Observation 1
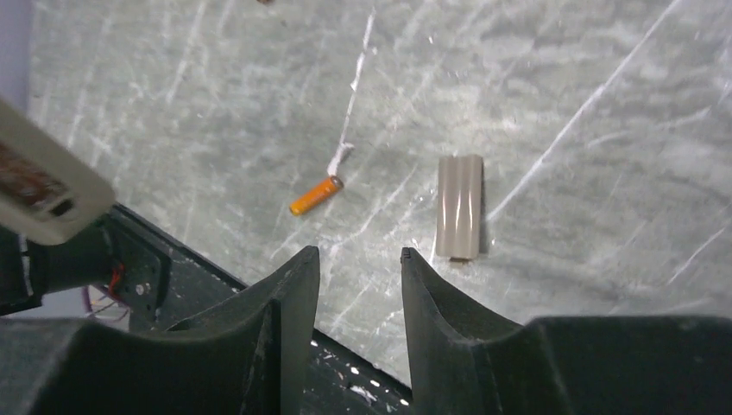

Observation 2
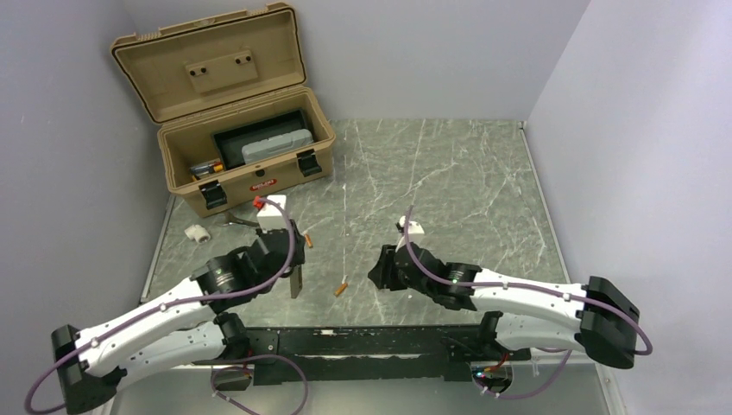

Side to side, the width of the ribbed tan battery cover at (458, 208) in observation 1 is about one inch.
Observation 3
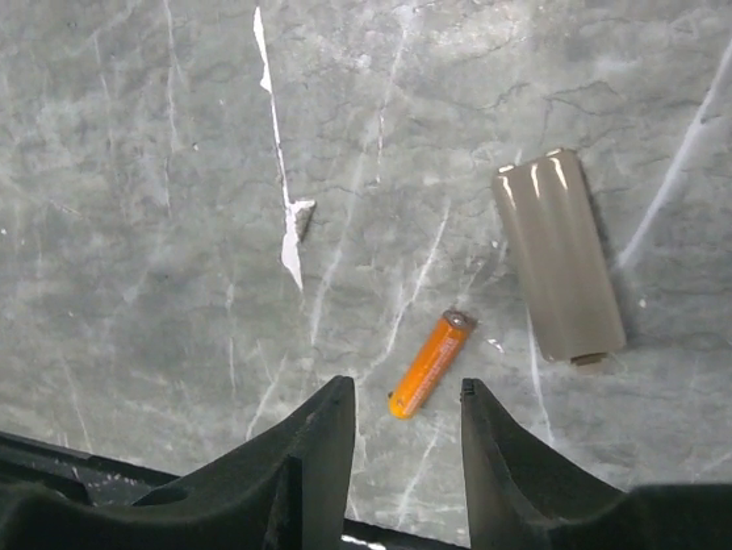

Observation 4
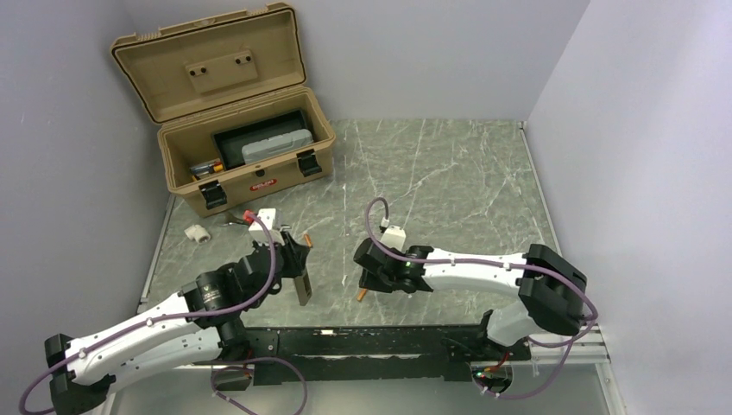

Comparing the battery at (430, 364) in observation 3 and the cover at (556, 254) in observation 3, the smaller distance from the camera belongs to the cover.
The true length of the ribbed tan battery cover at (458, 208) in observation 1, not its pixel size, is two inches.
